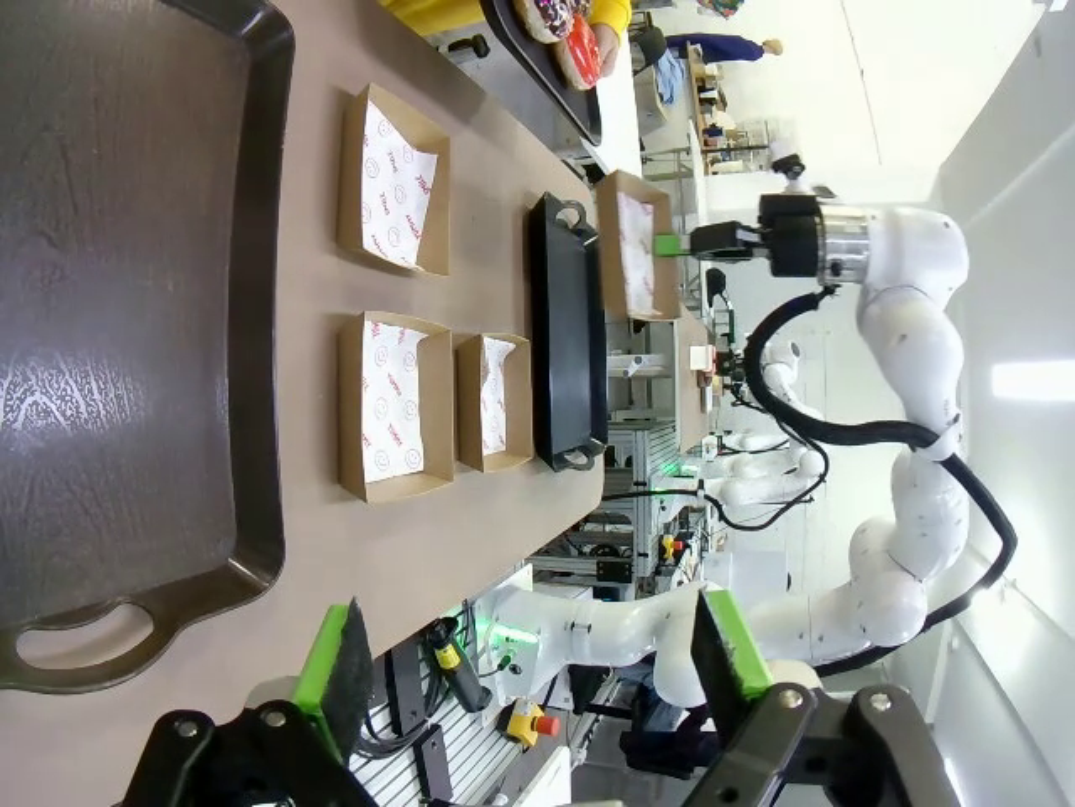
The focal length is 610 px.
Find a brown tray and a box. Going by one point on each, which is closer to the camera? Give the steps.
Brown tray: pixel (143, 108), depth ≈ 26.7 cm
Box: pixel (434, 348), depth ≈ 56.2 cm
Comparison: 26.7 < 56.2
Answer: brown tray
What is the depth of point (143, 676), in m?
0.271
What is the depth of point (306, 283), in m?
0.416
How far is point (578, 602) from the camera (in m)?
1.018
